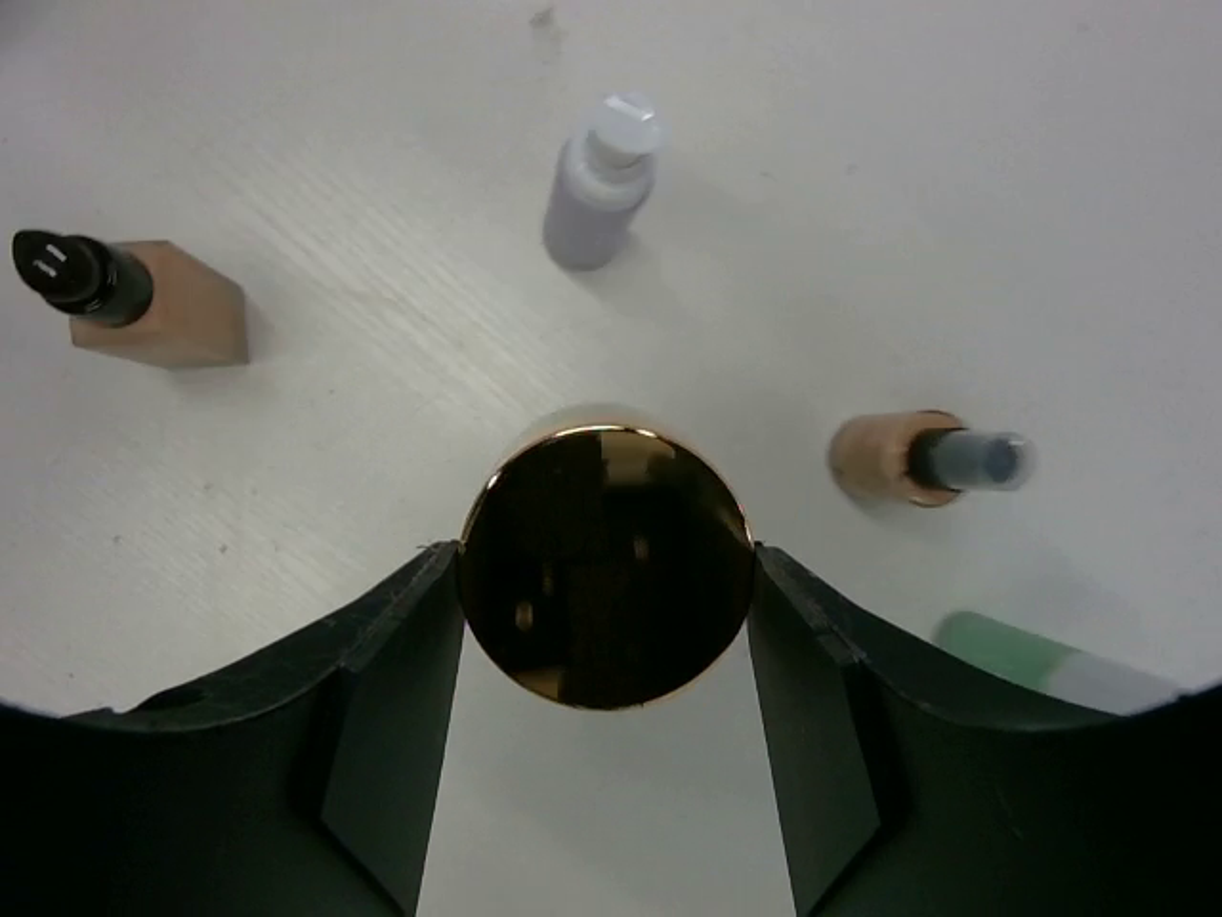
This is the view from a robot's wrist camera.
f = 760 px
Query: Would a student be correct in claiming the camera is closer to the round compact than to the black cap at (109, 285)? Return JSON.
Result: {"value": "yes"}
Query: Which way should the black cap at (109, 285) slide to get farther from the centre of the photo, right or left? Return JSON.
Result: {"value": "left"}
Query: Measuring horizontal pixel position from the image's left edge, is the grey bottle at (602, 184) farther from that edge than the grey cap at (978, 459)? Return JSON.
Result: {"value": "no"}
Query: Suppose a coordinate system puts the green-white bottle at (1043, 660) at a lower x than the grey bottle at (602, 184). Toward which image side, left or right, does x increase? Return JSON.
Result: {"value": "left"}
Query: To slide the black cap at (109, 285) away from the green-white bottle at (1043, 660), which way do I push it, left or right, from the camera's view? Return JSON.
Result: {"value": "left"}
